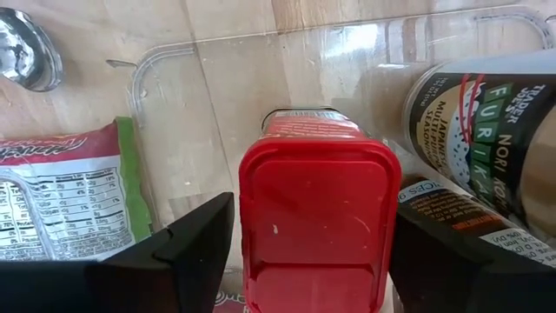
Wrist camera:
### Lateral shift needed to align the end effector with the furikake jar at (486, 113), in meters?
0.056 to the right

